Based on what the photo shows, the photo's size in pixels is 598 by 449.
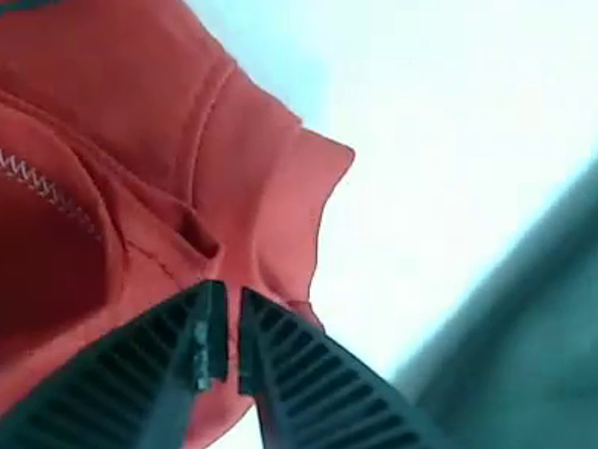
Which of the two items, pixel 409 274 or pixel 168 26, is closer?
pixel 168 26

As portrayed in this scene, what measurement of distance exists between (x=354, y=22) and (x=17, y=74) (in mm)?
73

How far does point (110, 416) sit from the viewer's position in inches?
3.73

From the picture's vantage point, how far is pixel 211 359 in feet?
0.404

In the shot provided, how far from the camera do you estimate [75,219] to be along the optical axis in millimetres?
140

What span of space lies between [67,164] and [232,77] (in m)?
0.037

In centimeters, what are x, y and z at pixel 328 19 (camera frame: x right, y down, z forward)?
(0.7, -4.6, 15.3)

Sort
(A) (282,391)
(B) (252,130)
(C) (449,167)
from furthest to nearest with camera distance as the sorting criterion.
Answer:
(C) (449,167) > (B) (252,130) > (A) (282,391)

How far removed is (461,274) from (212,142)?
0.256 feet

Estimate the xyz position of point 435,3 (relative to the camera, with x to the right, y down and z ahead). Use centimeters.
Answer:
(3.0, -4.9, 15.4)

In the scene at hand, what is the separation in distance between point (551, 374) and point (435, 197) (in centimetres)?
5.1

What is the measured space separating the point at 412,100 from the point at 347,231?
3.5cm

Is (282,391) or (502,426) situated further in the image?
(502,426)

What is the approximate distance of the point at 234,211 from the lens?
136mm

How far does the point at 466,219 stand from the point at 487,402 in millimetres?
45

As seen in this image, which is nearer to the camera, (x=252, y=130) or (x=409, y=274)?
(x=252, y=130)

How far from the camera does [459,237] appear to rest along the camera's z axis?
174 millimetres

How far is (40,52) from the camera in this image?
0.448ft

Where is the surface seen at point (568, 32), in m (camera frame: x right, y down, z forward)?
(0.061, -0.044, 0.159)

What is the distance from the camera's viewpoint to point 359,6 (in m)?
0.153

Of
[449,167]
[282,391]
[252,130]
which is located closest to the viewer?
[282,391]

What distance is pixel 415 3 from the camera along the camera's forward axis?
6.06 inches

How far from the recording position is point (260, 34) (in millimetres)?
153
